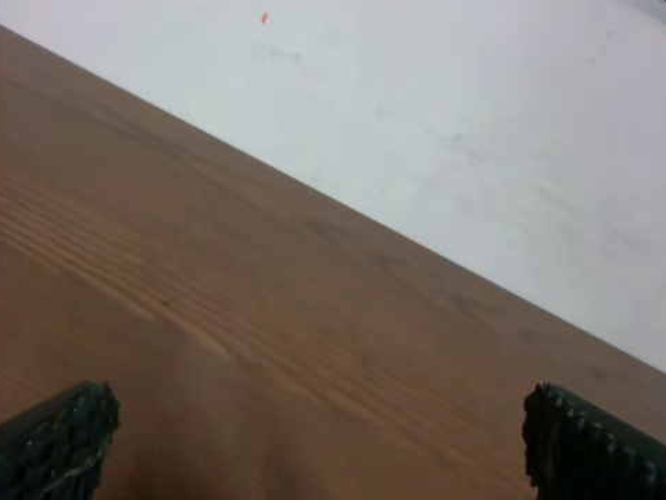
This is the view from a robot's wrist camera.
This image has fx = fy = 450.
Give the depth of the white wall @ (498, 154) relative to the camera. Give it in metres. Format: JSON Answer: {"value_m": 0.564}
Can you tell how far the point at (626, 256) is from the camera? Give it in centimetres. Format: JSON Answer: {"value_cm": 59.4}
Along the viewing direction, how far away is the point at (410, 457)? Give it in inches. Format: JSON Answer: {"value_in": 12.7}
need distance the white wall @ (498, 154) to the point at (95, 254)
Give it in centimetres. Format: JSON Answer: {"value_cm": 46.5}
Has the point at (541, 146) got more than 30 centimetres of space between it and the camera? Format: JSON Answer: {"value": true}
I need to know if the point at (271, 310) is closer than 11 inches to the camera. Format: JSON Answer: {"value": false}
